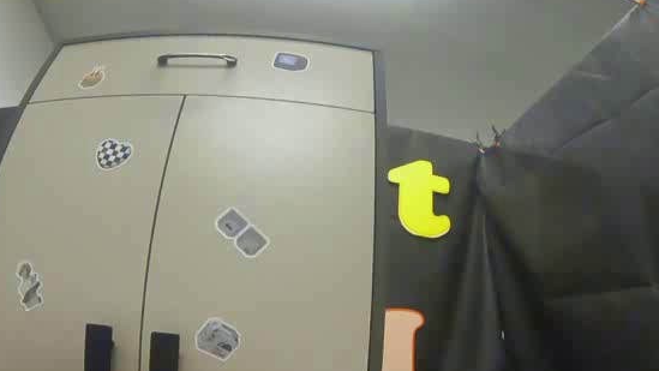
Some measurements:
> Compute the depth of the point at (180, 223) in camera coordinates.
Maybe 14.2 inches.
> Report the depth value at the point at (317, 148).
17.0 inches or so.
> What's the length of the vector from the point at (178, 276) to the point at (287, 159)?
~7.2 inches
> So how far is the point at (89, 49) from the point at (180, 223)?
Around 14.4 inches, point to point.
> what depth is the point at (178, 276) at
About 13.2 inches.
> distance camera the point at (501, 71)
52.9 inches.
